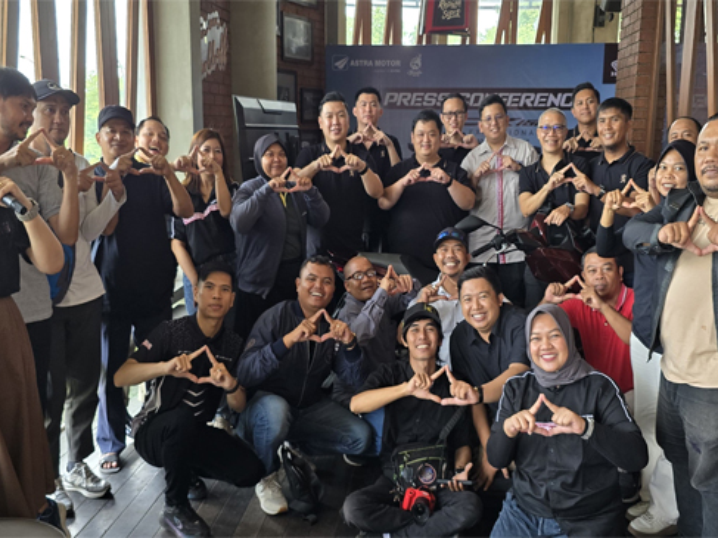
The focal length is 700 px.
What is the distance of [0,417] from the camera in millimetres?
2483

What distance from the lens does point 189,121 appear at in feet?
21.4

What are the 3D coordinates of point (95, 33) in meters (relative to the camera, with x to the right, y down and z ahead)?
(-2.01, -1.80, 5.36)

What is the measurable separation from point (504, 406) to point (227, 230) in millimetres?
1989

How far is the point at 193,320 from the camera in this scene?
10.7ft

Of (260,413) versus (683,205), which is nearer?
(683,205)

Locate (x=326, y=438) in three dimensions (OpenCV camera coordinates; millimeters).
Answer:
(-156, 819, 3371)

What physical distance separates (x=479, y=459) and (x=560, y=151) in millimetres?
1767

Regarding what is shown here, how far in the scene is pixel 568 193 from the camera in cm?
373

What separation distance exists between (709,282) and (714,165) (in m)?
0.39

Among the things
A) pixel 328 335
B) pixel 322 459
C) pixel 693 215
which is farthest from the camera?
pixel 322 459

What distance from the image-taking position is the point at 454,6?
31.3ft

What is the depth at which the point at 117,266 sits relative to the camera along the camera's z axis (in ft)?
11.7

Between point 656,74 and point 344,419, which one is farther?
point 656,74

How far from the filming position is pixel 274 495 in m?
3.28

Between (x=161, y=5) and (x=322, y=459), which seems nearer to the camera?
(x=322, y=459)

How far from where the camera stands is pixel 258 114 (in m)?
6.83

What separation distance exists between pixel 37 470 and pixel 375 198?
2248 mm

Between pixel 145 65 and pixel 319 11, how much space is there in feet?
11.7

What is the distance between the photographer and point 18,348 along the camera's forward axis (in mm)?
2529

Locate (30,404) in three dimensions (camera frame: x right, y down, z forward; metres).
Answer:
(-1.20, 0.50, 2.58)

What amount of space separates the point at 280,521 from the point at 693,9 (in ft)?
14.2

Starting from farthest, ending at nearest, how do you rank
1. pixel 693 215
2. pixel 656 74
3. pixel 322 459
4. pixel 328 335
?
pixel 656 74 → pixel 322 459 → pixel 328 335 → pixel 693 215
